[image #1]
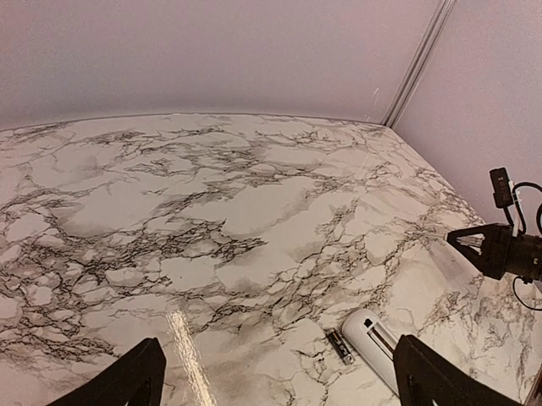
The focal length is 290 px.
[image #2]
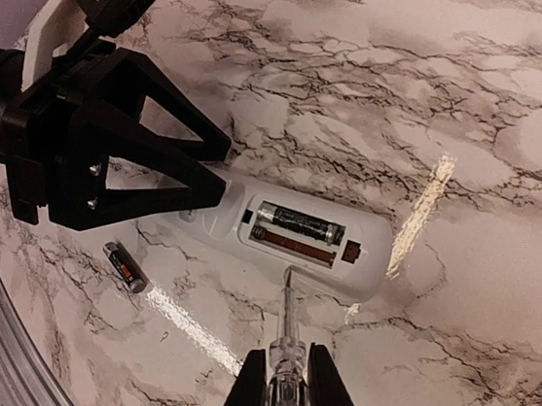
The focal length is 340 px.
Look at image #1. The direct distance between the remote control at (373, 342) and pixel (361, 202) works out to 9.9 inches.
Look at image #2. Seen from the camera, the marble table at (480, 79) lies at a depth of 6.8 inches.
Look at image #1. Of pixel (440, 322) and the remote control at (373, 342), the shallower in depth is the remote control at (373, 342).
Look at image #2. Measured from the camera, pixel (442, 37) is 7.4 inches away.
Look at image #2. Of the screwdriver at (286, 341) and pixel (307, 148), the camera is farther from pixel (307, 148).
